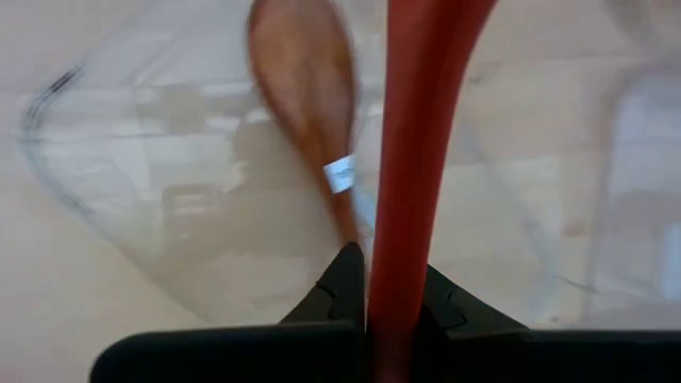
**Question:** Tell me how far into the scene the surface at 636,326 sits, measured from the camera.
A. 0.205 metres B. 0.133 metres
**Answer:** A

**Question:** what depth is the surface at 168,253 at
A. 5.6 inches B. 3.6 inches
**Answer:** A

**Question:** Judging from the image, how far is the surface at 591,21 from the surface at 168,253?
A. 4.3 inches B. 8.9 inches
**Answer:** B

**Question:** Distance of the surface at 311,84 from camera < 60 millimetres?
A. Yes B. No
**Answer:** B

